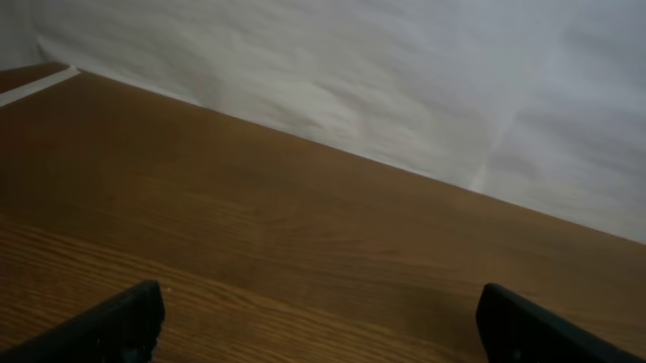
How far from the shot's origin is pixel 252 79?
60.1cm

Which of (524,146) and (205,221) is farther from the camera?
(524,146)

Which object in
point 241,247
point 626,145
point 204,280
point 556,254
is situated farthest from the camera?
point 626,145

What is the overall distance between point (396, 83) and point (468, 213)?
0.851ft

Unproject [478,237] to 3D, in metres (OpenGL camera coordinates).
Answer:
(0.253, -0.085, -0.505)

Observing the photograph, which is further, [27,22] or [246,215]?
[27,22]

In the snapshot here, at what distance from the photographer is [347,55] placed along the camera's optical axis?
0.56m

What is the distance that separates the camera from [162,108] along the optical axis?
58.9cm

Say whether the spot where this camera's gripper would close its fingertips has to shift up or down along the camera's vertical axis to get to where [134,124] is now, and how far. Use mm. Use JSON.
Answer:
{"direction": "up", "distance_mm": 127}

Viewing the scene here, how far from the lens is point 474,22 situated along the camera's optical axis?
20.21 inches

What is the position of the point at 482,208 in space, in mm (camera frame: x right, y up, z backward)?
(308, -48, -600)

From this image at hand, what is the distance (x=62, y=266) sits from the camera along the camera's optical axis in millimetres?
277

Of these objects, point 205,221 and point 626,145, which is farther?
point 626,145

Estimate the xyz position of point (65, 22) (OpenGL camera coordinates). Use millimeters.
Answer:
(-454, 290, -588)

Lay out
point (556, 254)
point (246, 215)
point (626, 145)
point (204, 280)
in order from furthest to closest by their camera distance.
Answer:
1. point (626, 145)
2. point (556, 254)
3. point (246, 215)
4. point (204, 280)

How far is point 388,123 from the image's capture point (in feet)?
2.01

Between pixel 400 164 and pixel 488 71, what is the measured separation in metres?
0.22

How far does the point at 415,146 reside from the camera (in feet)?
2.05

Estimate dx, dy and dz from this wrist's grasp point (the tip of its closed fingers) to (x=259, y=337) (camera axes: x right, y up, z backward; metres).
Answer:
(-0.046, -0.092, -0.173)

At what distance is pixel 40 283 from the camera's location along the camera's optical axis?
26.0 centimetres

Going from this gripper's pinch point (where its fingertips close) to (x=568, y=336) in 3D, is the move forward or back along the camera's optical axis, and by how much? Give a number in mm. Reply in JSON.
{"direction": "back", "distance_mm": 32}

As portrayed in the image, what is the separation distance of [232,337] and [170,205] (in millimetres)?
181

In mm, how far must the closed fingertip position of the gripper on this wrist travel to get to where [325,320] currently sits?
224

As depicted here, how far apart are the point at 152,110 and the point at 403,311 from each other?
20.25 inches

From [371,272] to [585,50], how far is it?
1.639 ft

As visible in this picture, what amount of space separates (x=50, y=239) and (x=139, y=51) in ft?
1.41

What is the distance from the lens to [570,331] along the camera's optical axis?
6.8 cm
